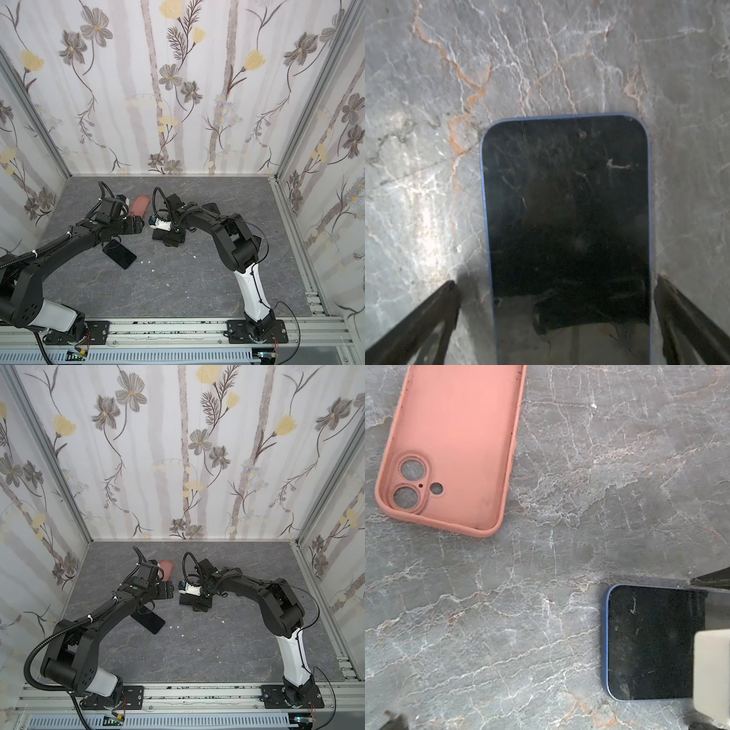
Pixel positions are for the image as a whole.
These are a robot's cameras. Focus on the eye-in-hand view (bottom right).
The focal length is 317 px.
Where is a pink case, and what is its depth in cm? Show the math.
Pixel: (454, 417)
Edge pixels: (398, 404), (517, 431)
Span in the image = √((517 − 398)² + (431 − 404)²) = 122 px
Actual span ≈ 7.8 cm
Distance = focal length × actual span / span in the image = 317 × 7.8 / 122 = 20.3 cm
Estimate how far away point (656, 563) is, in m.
0.240
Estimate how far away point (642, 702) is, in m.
0.218
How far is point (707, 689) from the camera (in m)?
0.120
